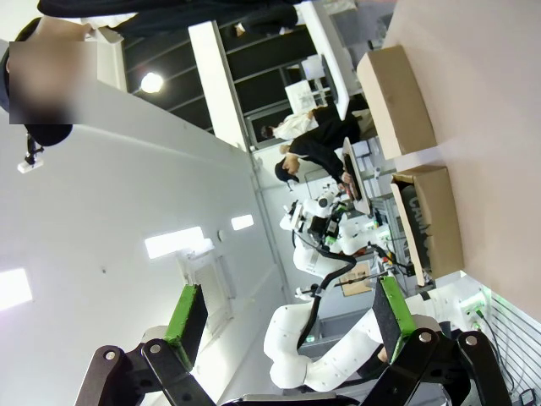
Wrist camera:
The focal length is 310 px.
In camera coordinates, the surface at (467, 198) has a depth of 0.51 meters.
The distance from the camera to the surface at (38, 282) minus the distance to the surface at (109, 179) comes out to -0.82 meters.
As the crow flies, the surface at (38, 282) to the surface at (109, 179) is 1.03 meters.
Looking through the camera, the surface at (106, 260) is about 1.89 meters away.
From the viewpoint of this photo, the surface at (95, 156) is 2.02 meters away.
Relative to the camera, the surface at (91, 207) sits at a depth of 1.88 meters.
